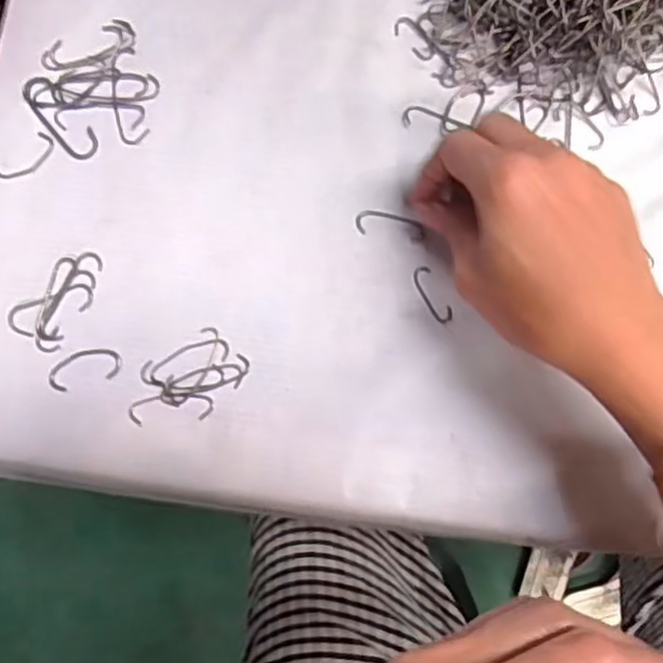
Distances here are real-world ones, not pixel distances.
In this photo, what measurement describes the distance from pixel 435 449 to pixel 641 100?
199 mm

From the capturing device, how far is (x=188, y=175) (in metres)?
0.37

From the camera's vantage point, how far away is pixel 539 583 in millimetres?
1038

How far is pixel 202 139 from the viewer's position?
1.211 feet

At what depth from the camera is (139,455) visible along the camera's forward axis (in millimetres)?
340

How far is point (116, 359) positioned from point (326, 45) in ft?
0.64

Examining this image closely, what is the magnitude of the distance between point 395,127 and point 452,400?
0.14 metres

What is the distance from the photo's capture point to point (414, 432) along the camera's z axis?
33.2 centimetres

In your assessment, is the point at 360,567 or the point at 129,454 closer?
the point at 129,454

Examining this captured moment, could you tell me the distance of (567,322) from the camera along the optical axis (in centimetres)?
25.5

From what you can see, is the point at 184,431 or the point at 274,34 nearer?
the point at 184,431

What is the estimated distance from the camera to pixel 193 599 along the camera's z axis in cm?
109.2

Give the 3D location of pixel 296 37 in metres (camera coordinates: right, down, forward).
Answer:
(-0.018, -0.155, 0.373)

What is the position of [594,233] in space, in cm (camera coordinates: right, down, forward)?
(9.7, -3.6, 26.1)

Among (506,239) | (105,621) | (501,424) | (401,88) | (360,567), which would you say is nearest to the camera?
(506,239)

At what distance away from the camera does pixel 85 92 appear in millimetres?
374

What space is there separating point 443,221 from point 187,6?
18.8cm

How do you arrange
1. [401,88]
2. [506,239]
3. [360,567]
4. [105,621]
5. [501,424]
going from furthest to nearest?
1. [105,621]
2. [360,567]
3. [401,88]
4. [501,424]
5. [506,239]

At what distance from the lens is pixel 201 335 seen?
0.35 metres

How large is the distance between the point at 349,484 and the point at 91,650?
0.99 meters

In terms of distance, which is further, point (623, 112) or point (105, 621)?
point (105, 621)

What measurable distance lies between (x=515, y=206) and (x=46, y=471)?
25.1cm

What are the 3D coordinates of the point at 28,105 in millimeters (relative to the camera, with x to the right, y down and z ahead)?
(-158, -118, 370)
